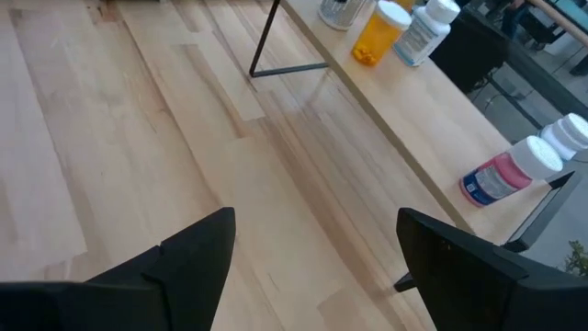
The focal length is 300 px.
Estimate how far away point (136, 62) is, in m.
0.436
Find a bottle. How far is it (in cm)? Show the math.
Pixel: (429, 28)
Edges: (412, 16), (440, 42)
Apparent size = √((440 - 412)² + (42 - 16)²) = 38 px
True size ≈ 5.0 cm
Depth = focal length · true size / apparent size = 300 · 5.0 / 38 = 39.5 cm
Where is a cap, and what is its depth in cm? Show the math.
Pixel: (534, 154)
Edges: (523, 139), (548, 177)
Apparent size = √((548 - 523)² + (177 - 139)²) = 45 px
True size ≈ 3.8 cm
Depth = focal length · true size / apparent size = 300 · 3.8 / 45 = 25.3 cm
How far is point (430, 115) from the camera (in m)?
0.373
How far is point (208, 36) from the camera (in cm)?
52.7
